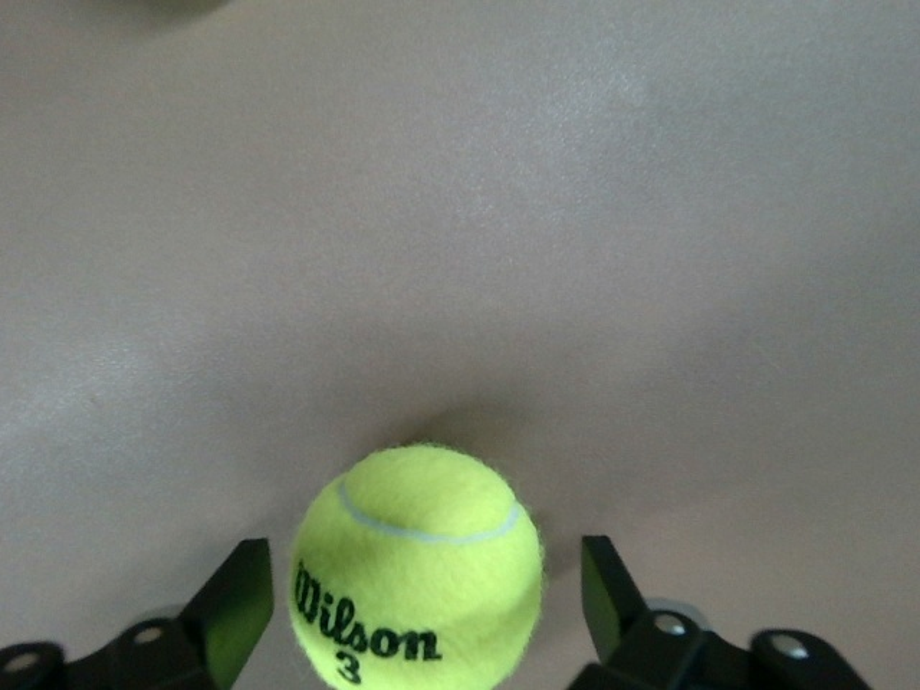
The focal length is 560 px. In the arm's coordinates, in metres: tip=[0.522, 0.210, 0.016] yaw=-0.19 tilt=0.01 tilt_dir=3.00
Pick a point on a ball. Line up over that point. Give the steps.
Ball: at (420, 568)
Going straight down, the gripper lands at: (426, 549)
Gap right in the picture ≈ 0.001 m
Gap up in the picture ≈ 0.015 m, after correcting for the viewing angle (in raw pixels, the point is below the landing spot)
Picture right, in the arm's axes = (cos(yaw), sin(yaw)) = (cos(-0.19), sin(-0.19)) = (0.982, -0.189)
Picture up, in the arm's axes = (-sin(yaw), cos(yaw)) = (0.189, 0.982)
Move = gap right × picture right + gap up × picture up = 0.001 × (0.982, -0.189) + 0.015 × (0.189, 0.982) = (0.004, 0.015) m
New position = tip + move = (0.522, 0.210) + (0.004, 0.015) = (0.526, 0.225) m
Length of the move = √(0.004² + 0.015²) = 0.016 m
Already lined up (within 0.02 m)? 0.016 < 0.02, so yes
